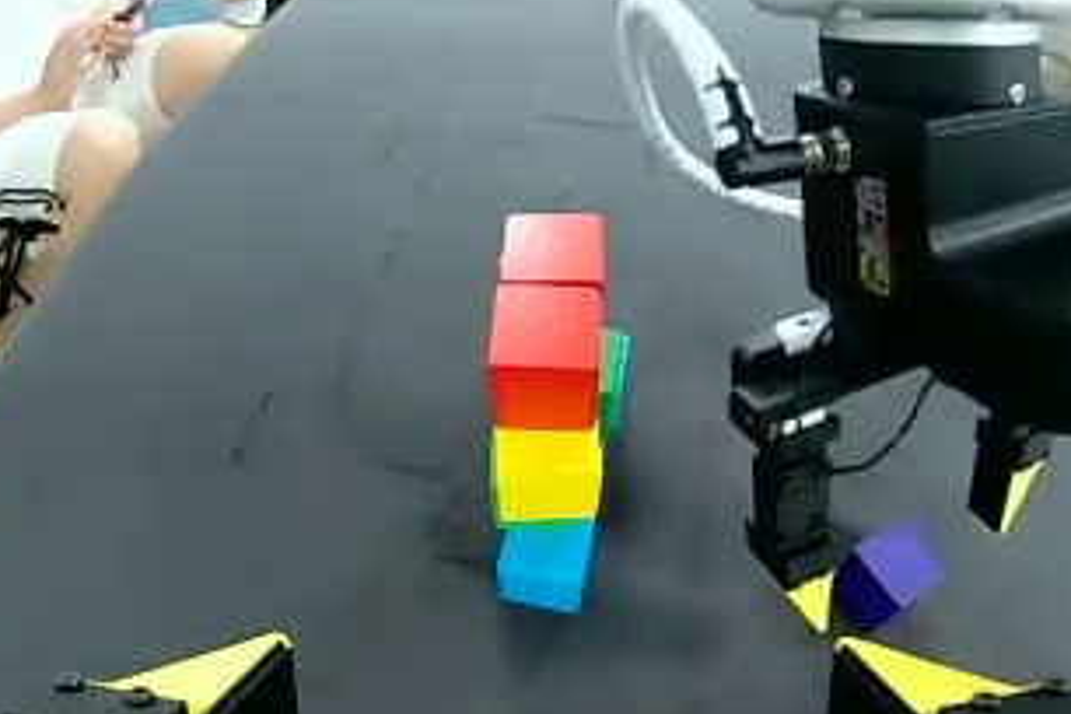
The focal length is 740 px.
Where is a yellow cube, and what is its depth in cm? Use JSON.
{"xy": [544, 467], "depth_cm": 21.4}
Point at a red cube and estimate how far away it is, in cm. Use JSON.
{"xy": [544, 348], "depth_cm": 20.2}
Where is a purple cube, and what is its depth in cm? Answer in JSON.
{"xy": [894, 572], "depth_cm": 25.4}
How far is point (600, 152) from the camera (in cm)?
44.8
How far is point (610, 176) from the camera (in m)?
0.433
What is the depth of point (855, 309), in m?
0.190
